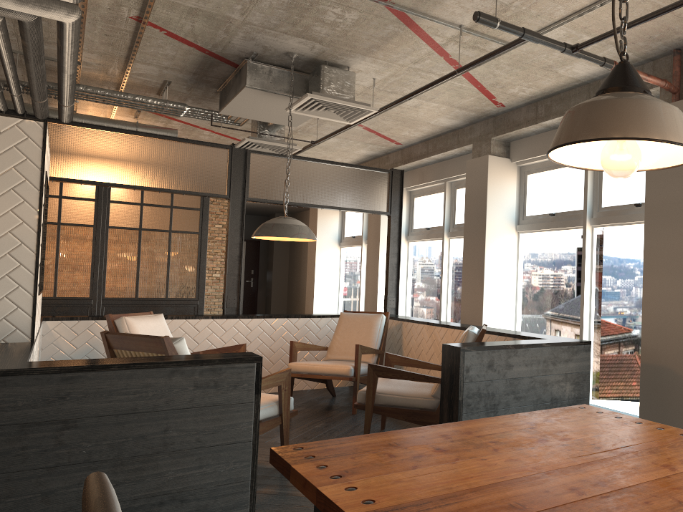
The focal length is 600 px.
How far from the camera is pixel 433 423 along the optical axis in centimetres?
434

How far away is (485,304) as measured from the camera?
6.42m

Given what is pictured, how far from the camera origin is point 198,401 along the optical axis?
3263mm

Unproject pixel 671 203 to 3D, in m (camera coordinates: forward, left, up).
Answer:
(3.99, -2.40, 0.41)

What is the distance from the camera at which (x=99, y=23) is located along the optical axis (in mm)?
5269

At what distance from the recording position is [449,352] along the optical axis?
391cm

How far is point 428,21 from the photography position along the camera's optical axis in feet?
14.1

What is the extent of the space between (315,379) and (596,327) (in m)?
2.86

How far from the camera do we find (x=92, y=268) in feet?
26.6

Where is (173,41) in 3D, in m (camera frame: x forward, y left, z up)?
(5.44, 1.26, 1.71)

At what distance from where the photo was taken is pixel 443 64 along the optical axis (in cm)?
509

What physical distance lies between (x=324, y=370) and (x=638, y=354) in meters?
2.88

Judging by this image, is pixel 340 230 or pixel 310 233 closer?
pixel 310 233

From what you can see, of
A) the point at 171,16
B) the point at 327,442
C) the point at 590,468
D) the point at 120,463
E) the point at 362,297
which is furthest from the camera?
the point at 362,297

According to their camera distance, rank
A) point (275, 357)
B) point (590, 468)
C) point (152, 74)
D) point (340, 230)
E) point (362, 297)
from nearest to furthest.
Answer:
point (590, 468) < point (152, 74) < point (275, 357) < point (362, 297) < point (340, 230)

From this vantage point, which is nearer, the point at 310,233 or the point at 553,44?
the point at 553,44

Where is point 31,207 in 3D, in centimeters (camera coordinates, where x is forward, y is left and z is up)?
(415, 169, 28)

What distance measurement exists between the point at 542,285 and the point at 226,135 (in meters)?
4.82

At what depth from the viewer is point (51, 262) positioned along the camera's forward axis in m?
7.99

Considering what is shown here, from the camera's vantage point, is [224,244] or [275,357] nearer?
[275,357]

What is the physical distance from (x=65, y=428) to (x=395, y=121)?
4997 millimetres

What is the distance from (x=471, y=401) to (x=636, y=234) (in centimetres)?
242

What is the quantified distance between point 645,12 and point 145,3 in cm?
343
